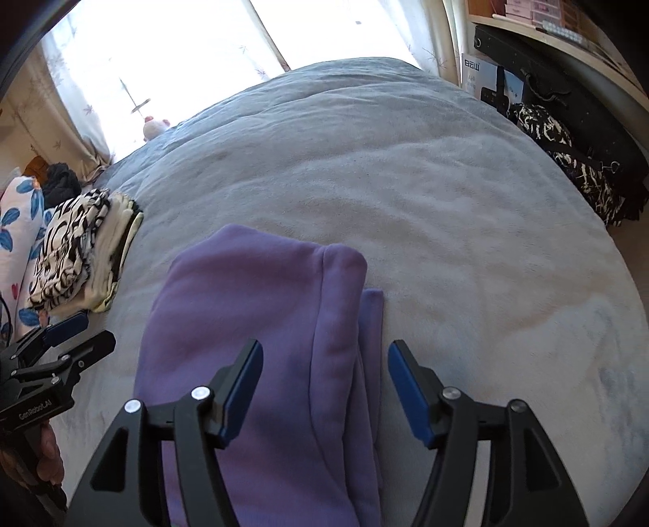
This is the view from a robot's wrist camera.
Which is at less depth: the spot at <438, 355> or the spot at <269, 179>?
spot at <438, 355>
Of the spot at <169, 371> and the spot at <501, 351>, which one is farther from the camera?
spot at <501, 351>
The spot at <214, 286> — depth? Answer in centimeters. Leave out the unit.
18.4
